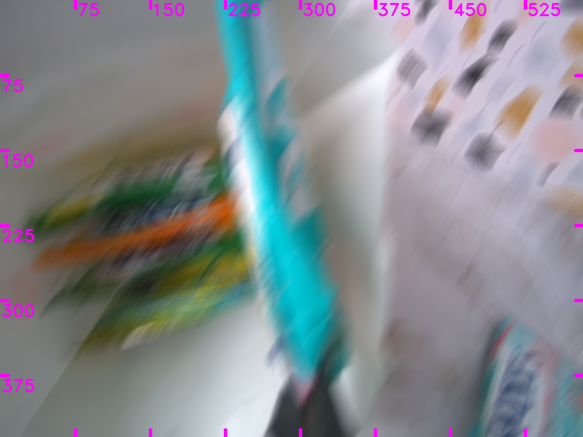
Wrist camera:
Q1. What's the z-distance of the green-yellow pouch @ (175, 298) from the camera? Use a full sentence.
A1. Relative to the camera, the green-yellow pouch @ (175, 298) sits at a depth of 19.0cm.

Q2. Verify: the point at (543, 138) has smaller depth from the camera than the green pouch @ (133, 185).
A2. no

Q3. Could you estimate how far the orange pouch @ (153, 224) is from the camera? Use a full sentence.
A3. The depth of the orange pouch @ (153, 224) is 18.6cm.

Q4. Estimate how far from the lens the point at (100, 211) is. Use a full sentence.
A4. The estimated depth of the point at (100, 211) from the camera is 18.1cm.

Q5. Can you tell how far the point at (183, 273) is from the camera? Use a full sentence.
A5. The camera is separated from the point at (183, 273) by 21.1cm.

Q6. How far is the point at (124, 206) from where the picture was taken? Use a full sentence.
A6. The z-distance from the camera to the point at (124, 206) is 19.5cm.

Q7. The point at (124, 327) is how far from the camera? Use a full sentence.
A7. Seen from the camera, the point at (124, 327) lies at a depth of 18.2cm.

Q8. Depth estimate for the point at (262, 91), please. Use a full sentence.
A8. From the viewpoint of this photo, the point at (262, 91) is 6.6cm away.

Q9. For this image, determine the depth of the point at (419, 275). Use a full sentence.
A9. The point at (419, 275) is at a depth of 28.9cm.

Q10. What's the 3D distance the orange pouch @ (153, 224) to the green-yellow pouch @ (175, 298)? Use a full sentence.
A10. Taking depth into account, the orange pouch @ (153, 224) and the green-yellow pouch @ (175, 298) are 5.4cm apart.

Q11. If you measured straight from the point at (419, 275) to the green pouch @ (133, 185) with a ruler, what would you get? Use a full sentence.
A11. The distance of the point at (419, 275) from the green pouch @ (133, 185) is about 30.0cm.

